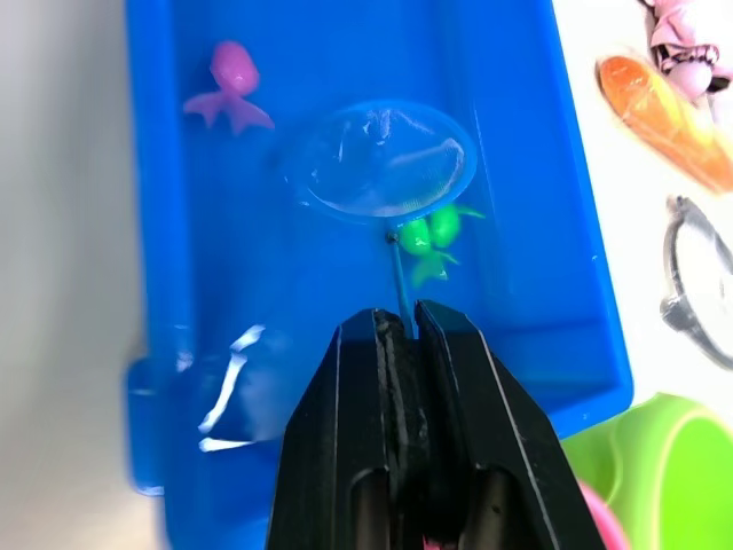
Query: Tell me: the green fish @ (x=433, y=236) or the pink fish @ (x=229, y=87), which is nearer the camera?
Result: the pink fish
